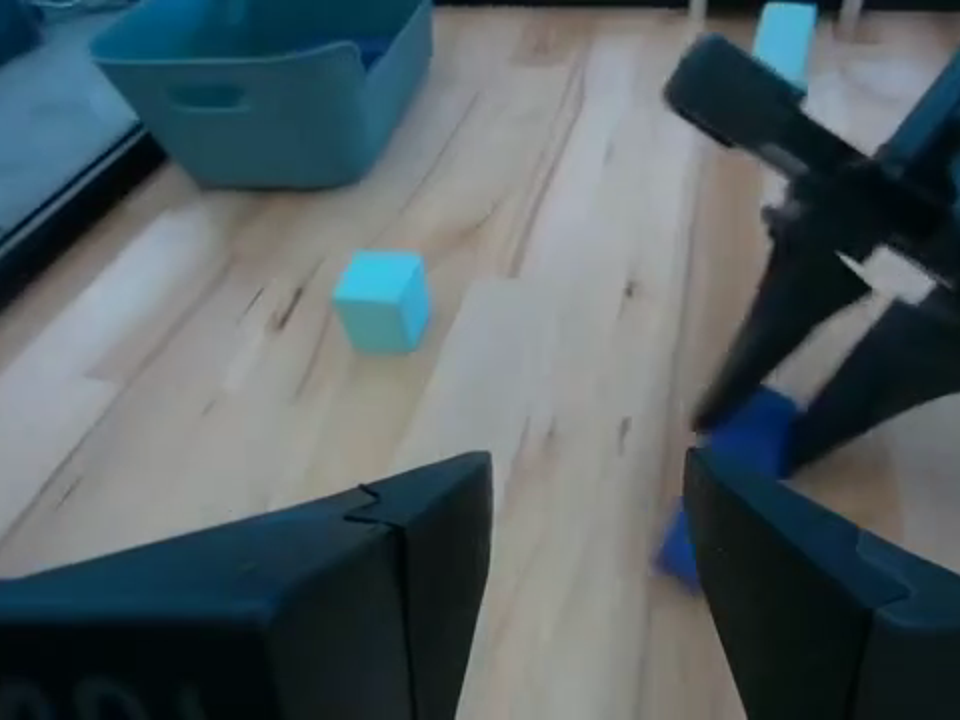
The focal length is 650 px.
Measuring x from the photo's centre, increasing to the left, is the teal bin seen at (269, 83)'s horizontal error positive or negative? -> positive
To centre the teal bin seen at (269, 83) in a zoomed-in view, which direction should the image itself be dragged, left or right? -> right
